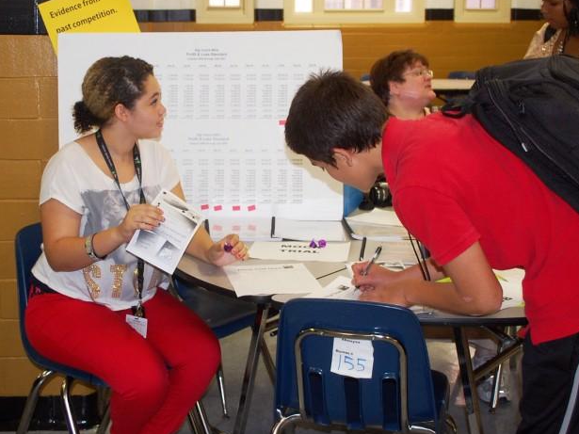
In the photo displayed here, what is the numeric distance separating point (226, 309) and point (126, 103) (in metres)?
0.79

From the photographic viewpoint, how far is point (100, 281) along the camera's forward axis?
2315 millimetres

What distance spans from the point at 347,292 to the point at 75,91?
1258 millimetres

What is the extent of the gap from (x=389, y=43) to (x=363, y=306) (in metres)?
8.19

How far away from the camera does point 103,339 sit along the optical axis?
2.20m

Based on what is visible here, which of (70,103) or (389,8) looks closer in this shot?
(70,103)

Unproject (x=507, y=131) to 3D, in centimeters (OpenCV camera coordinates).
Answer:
(41, -16, 155)

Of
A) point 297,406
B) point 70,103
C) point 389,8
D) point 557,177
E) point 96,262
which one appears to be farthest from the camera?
point 389,8

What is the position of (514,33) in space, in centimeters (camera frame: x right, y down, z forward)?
(262, -214, 952)

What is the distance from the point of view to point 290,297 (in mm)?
2011

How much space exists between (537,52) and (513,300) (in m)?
1.81

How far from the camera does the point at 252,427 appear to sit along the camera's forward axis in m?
2.98

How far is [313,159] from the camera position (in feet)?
5.81

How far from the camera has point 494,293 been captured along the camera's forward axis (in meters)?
1.60

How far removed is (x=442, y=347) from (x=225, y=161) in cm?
152

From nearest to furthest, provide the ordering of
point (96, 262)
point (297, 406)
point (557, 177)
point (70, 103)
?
point (557, 177), point (297, 406), point (96, 262), point (70, 103)

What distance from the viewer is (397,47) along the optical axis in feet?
31.4

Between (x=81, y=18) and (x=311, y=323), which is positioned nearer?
(x=311, y=323)

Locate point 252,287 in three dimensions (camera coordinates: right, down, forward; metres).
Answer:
(-0.09, 0.18, 2.09)

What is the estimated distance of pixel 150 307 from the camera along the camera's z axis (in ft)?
8.04

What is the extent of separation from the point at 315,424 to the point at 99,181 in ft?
3.04

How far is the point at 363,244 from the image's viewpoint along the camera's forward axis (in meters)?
2.57

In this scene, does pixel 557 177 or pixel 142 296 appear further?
pixel 142 296
